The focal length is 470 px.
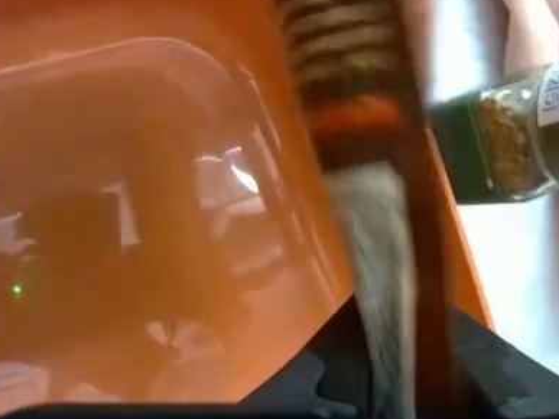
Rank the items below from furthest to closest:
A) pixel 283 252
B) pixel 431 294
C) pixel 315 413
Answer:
pixel 283 252 → pixel 431 294 → pixel 315 413

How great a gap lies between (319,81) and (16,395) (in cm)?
16.5

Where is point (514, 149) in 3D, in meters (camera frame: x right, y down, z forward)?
(0.075, -0.020, 0.141)

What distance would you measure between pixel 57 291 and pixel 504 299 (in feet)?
0.753

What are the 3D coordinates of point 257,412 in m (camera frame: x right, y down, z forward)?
(-0.001, 0.015, 0.034)

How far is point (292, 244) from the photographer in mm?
209

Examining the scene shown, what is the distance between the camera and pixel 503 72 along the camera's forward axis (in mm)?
258

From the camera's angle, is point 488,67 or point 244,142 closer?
point 244,142

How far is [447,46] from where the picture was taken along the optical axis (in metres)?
0.244

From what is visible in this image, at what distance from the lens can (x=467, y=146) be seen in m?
0.158

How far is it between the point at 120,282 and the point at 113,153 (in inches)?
1.87

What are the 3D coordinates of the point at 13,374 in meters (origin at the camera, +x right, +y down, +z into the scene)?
(-0.089, 0.056, 0.171)

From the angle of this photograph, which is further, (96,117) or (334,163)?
(96,117)

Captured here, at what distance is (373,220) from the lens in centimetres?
6.1

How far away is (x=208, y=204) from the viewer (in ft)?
0.643

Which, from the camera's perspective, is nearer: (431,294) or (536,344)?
(431,294)

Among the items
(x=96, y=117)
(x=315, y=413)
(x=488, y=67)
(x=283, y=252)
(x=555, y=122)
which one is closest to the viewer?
(x=315, y=413)

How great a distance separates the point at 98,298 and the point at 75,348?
1.9 cm

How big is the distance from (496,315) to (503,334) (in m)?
0.014

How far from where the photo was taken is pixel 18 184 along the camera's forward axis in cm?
17.4

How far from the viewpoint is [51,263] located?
17.6 centimetres

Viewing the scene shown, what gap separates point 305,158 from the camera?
20.9 cm

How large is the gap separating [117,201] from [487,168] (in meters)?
0.134
